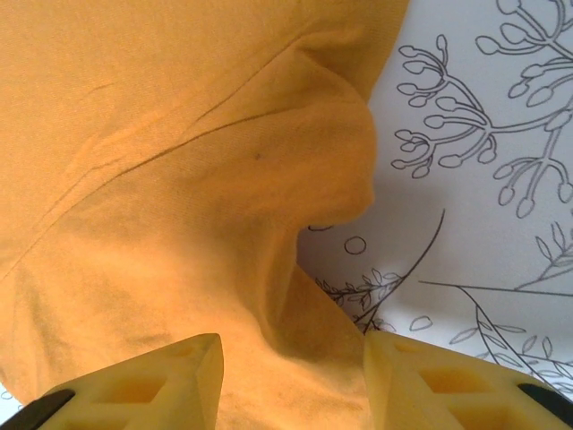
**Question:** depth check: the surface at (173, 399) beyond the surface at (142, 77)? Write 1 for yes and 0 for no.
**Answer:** 0

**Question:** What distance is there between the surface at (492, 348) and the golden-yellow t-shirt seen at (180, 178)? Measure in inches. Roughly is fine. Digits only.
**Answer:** 4

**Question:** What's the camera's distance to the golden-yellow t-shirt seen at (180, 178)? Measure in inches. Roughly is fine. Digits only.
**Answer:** 5

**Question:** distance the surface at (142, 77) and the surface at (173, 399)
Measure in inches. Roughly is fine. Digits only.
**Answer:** 4

